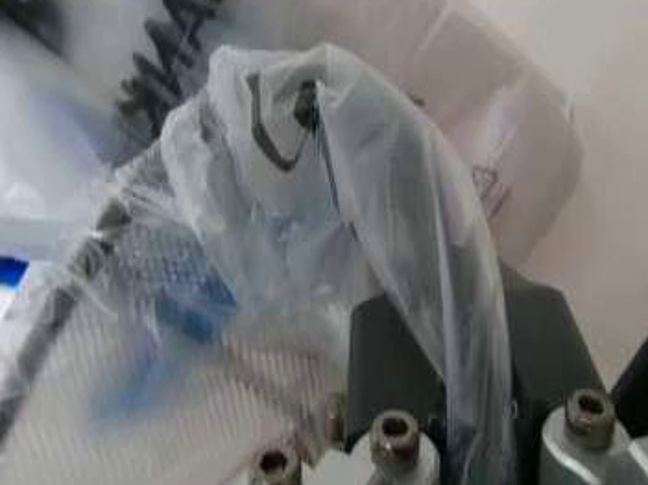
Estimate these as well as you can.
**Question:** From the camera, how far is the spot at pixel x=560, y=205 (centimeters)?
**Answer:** 40.6 cm.

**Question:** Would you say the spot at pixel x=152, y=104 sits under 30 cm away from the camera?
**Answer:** Nope.

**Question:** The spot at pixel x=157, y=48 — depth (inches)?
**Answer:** 15.3 in.

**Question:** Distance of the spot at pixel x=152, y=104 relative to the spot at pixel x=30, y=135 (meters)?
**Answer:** 0.086 m.

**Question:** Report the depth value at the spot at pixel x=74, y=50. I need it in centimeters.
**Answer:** 39.0 cm.

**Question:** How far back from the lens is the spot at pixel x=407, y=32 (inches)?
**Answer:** 14.3 in.

